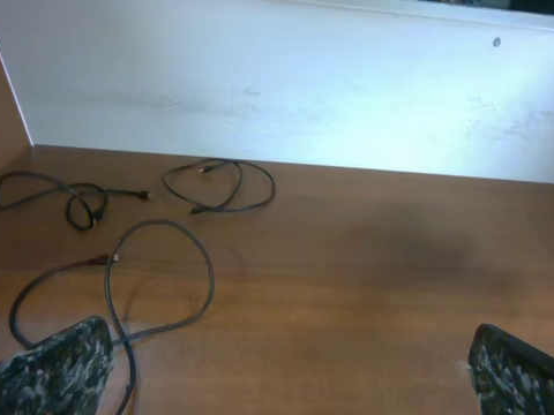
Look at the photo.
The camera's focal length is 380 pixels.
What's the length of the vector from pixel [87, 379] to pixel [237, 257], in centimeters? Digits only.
55.9
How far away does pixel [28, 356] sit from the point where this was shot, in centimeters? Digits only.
7.2
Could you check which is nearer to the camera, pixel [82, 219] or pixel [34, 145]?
pixel [82, 219]
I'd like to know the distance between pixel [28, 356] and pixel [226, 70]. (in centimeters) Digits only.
82.9
